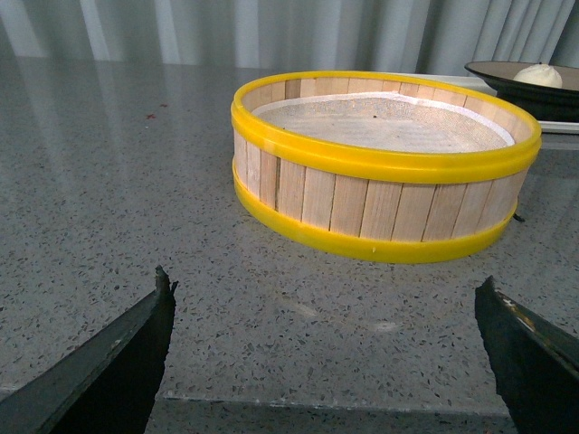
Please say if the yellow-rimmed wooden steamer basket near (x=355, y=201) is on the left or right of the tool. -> Right
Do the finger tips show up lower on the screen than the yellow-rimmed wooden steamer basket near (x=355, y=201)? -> Yes
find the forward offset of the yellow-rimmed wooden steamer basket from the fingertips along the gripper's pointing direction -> 9.9 cm
